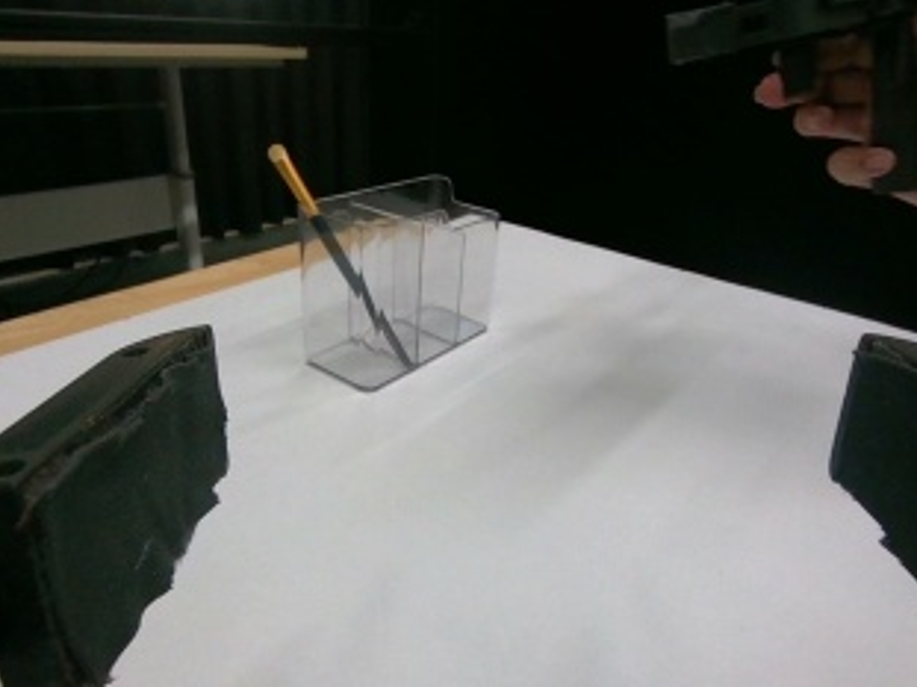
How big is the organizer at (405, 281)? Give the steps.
Physical size ~ 12.8 cm
Edge pixels: (396, 184), (403, 373)
Size in pixels = sqrt((403 - 396)**2 + (373 - 184)**2) = 189 px
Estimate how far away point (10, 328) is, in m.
0.459
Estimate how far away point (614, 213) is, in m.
1.315
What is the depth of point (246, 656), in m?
0.221
